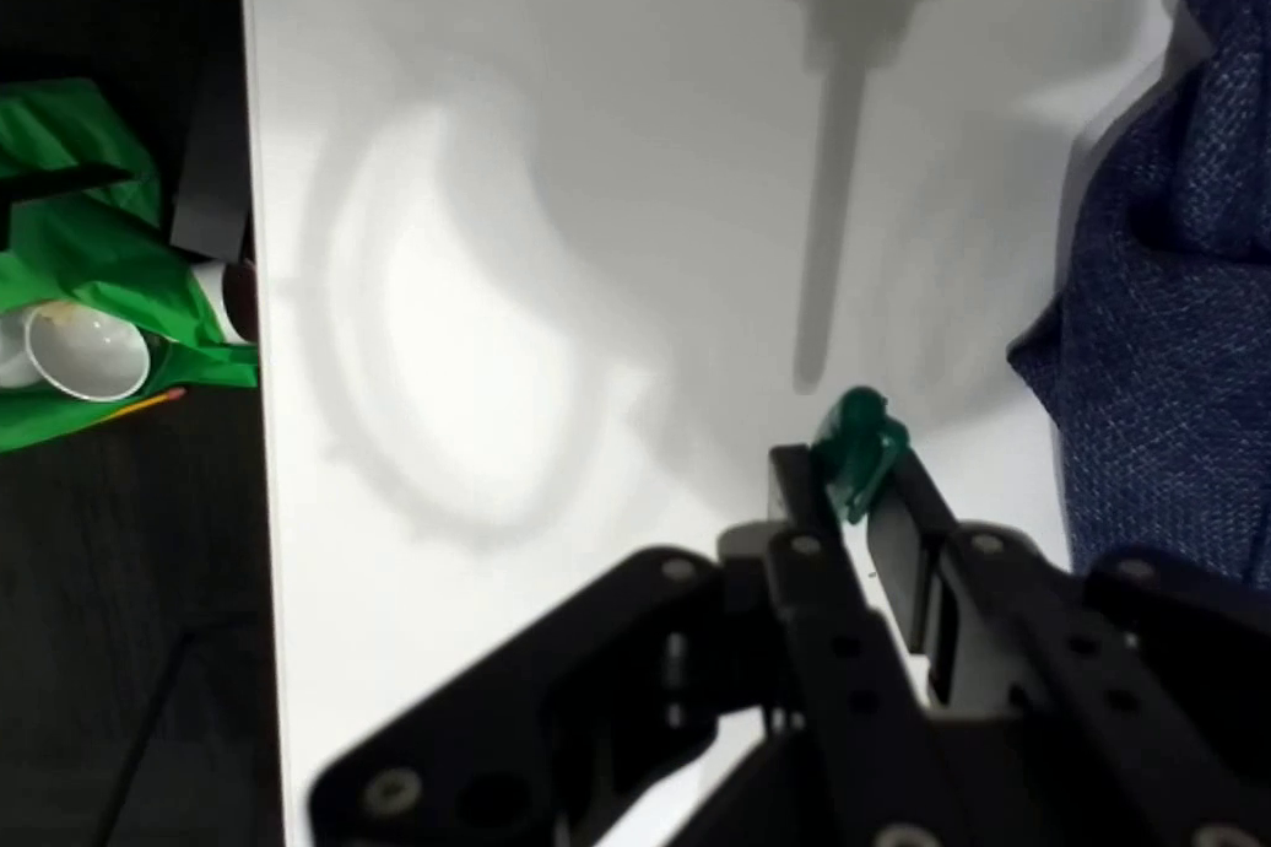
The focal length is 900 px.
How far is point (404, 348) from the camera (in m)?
0.30
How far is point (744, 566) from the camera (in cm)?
13.1
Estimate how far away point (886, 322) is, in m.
0.31
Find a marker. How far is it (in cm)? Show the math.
Location: (860, 448)
Edges: (819, 429), (890, 475)
Apparent span = √((890 - 819)² + (475 - 429)²) = 85 px
True span ≈ 1.5 cm
Depth = focal length · true span / apparent span = 900 · 1.5 / 85 = 15.9 cm
